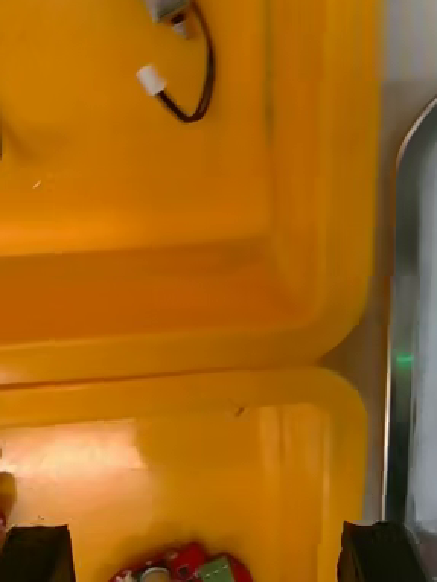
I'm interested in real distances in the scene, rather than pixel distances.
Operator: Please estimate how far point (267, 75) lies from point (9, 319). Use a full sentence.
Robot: In the real scene, point (267, 75) and point (9, 319) are separated by 12.9 cm, point to point.
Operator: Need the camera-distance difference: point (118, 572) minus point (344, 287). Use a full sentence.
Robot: The extra depth of point (118, 572) over point (344, 287) is 13.3 cm.
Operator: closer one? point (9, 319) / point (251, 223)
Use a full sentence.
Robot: Of point (9, 319) and point (251, 223), the lower depth value goes to point (9, 319).
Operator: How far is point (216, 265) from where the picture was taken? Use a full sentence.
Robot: The camera sees point (216, 265) at a depth of 23.7 cm.
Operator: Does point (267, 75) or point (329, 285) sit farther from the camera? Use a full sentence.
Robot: Given point (267, 75) and point (329, 285), the farther one from the lens is point (267, 75).
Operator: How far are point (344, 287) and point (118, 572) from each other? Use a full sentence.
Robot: Point (118, 572) lies at a distance from point (344, 287) of about 22.1 cm.
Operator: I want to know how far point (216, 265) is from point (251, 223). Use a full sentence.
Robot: The straight-line distance between point (216, 265) and point (251, 223) is 2.6 cm.
